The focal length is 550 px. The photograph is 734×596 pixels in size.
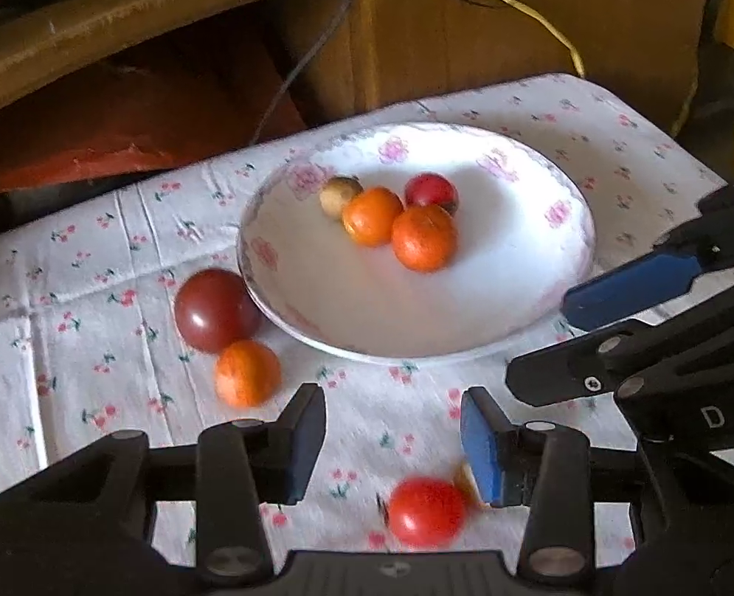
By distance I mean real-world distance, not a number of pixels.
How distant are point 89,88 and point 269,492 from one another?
1.229ft

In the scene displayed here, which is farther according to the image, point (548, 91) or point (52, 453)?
point (548, 91)

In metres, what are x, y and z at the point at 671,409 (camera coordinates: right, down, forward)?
(0.062, 0.024, 0.099)

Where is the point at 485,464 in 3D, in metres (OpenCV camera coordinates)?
(0.026, 0.037, 0.114)

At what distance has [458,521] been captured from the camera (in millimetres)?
182

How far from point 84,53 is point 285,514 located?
0.247m

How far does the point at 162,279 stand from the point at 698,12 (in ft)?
2.006

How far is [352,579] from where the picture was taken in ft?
0.185

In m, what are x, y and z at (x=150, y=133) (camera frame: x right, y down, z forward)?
(-0.151, -0.112, 0.348)

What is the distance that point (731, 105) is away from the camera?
68.5 cm

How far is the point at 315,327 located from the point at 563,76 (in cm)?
32.1

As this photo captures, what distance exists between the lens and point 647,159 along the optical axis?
341mm

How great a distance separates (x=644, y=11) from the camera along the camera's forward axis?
0.441 metres

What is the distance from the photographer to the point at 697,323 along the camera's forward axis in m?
0.109

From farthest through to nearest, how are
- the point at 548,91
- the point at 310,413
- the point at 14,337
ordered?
the point at 548,91 → the point at 14,337 → the point at 310,413

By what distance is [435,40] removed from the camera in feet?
1.221

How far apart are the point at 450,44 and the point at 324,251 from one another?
8.01 inches

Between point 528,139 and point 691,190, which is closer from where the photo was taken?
point 691,190

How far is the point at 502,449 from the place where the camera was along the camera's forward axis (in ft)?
0.357

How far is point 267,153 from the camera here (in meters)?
0.355

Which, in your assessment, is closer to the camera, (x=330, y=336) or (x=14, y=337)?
(x=330, y=336)

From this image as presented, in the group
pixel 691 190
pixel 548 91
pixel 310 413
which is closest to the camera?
pixel 310 413

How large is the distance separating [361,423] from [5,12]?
383 millimetres
